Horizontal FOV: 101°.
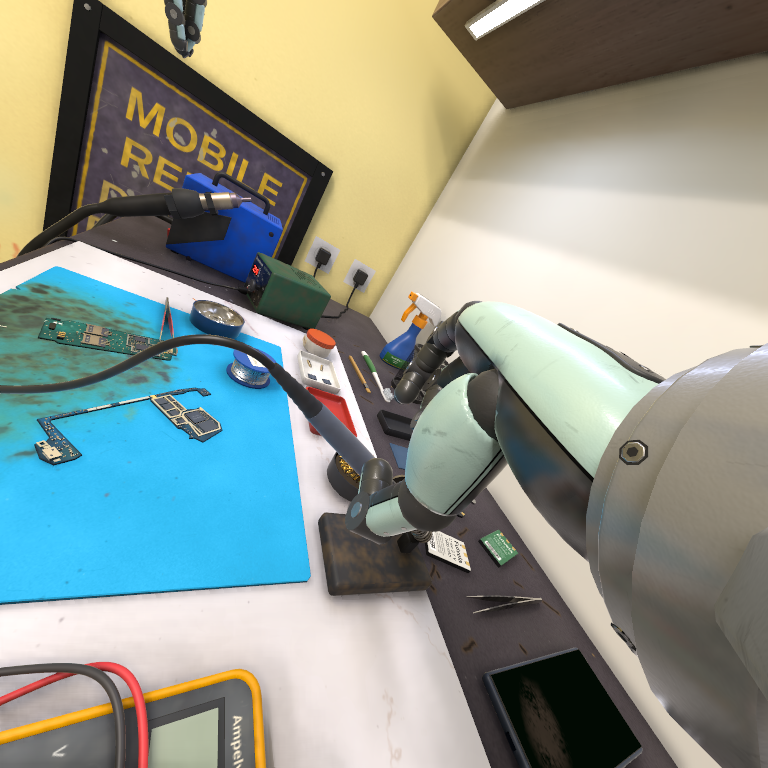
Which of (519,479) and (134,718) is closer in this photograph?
(519,479)

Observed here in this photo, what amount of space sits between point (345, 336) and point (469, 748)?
67.0cm

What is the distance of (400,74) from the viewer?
2.473 ft

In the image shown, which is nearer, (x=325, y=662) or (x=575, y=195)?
(x=325, y=662)

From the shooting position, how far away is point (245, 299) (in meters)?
0.606

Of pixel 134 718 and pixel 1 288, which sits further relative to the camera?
pixel 1 288

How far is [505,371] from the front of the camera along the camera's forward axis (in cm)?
8.3

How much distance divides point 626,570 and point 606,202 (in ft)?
2.058

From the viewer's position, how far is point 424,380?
18.9 centimetres

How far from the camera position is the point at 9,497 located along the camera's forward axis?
0.561 ft

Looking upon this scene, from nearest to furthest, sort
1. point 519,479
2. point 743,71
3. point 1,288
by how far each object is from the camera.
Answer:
point 519,479, point 1,288, point 743,71

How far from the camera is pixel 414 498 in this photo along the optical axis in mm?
107

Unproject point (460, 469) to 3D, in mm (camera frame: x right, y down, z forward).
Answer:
(22, 25, 91)

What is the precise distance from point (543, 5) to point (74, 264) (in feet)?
2.542

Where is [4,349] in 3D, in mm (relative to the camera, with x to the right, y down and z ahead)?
(-291, -26, 240)

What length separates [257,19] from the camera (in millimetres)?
640

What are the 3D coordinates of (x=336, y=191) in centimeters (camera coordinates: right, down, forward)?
(-12.9, -52.1, 84.8)

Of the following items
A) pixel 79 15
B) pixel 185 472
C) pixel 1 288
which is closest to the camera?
pixel 185 472

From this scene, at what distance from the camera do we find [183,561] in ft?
0.624

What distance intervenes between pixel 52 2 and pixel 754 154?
1.117m

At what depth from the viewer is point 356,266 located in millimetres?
974

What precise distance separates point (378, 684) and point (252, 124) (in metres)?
0.977

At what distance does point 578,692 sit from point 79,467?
0.425m
